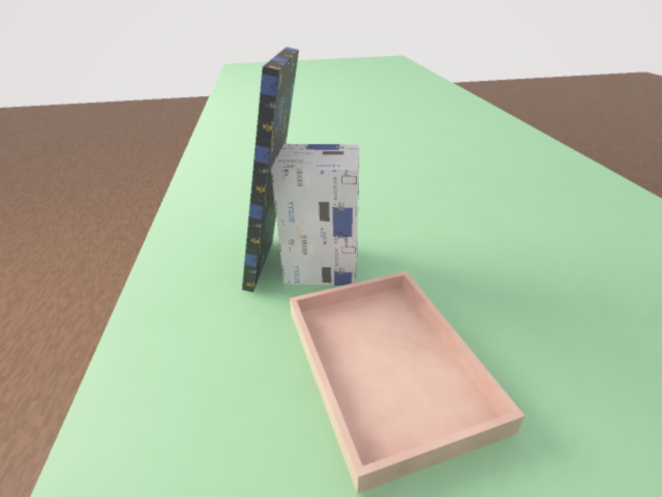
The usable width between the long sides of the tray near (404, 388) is 131 mm.
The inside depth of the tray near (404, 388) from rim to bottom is 19 mm.
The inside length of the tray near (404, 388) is 191 mm.
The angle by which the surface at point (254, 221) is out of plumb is 0 deg.
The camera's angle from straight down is 56 deg.
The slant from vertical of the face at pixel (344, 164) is 90 deg.
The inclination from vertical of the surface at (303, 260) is 0 deg.
